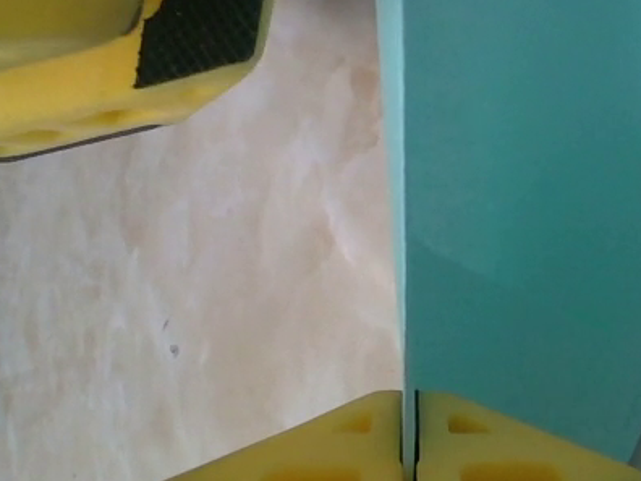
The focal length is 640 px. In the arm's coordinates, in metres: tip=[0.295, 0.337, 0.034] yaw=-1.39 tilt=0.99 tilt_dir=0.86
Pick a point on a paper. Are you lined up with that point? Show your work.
Paper: pixel (606, 81)
Where the gripper would land, going straight down: (491, 414)
Gap right in the picture ~ 0.026 m
Gap up in the picture ~ 0.052 m
Picture right, in the arm's axes = (cos(yaw), sin(yaw)) = (cos(-1.39), sin(-1.39)) = (0.180, -0.984)
Picture up, in the arm's axes = (-sin(yaw), cos(yaw)) = (0.984, 0.180)
Move = gap right * picture right + gap up * picture up = 0.026 * (0.180, -0.984) + 0.052 * (0.984, 0.180) = (0.056, -0.016) m
Target = tip + move = (0.295, 0.337) + (0.056, -0.016) = (0.351, 0.321) m
Distance to move = sqrt(0.056**2 + (-0.016)**2) = 0.058 m
Lined up (within 0.02 m)? 0.058 >= 0.02, so no
